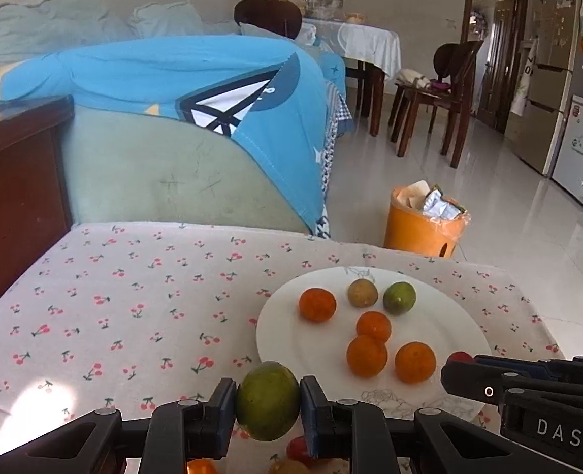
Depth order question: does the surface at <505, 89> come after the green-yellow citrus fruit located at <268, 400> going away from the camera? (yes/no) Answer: yes
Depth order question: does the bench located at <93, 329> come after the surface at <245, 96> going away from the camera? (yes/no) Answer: no
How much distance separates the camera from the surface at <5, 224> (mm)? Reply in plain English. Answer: Seen from the camera, the surface at <5, 224> lies at a depth of 317 mm.
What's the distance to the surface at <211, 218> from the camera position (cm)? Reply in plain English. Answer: The camera sees the surface at <211, 218> at a depth of 45.1 cm.
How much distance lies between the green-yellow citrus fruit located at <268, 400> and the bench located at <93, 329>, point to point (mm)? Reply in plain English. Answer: From the green-yellow citrus fruit located at <268, 400> to the bench located at <93, 329> it is 231 mm.
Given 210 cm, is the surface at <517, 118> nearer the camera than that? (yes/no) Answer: no
